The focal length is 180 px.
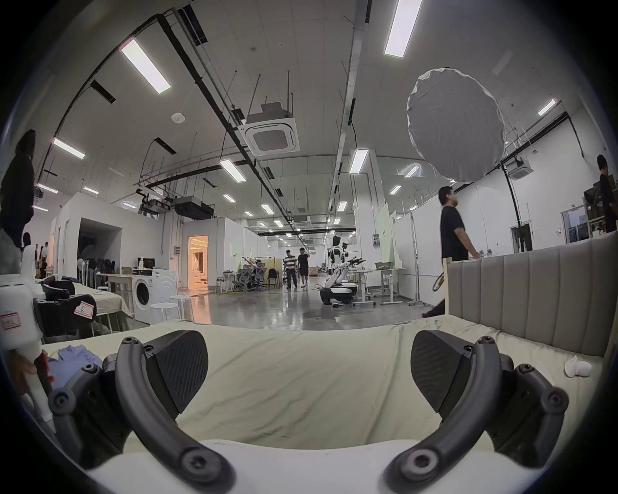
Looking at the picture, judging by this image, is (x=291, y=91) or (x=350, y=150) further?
(x=350, y=150)

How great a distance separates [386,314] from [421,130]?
8.839ft

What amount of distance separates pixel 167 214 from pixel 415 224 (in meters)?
8.940

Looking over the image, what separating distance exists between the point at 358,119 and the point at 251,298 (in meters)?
6.392

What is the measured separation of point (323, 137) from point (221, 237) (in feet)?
18.089

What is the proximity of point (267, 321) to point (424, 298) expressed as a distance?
9.312ft

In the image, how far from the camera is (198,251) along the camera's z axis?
7.163 metres

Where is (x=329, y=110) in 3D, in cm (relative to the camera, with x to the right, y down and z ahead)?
(60.2, -402.6, 437.5)

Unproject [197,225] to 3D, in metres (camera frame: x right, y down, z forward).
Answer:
(-4.944, -0.981, 7.113)

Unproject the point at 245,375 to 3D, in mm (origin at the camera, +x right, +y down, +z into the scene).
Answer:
(-216, 436, 499)

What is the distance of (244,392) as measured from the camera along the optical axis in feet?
1.323

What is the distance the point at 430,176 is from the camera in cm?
682.1

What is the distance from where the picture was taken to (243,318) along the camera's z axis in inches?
118.87

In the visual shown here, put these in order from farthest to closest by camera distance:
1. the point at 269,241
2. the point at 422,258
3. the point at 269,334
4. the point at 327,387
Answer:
the point at 269,241 → the point at 422,258 → the point at 269,334 → the point at 327,387

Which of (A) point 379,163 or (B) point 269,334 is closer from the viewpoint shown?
(B) point 269,334

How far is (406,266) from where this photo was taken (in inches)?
142.60

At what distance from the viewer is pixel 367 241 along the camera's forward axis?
6.152m

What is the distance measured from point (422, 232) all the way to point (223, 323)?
12.410 feet

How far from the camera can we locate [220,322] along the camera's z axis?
269.5 centimetres

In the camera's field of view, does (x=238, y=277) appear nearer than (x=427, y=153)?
No

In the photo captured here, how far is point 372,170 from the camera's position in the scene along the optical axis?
6435 millimetres

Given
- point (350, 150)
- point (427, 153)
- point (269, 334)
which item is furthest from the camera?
point (350, 150)

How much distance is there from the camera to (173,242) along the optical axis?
6475mm
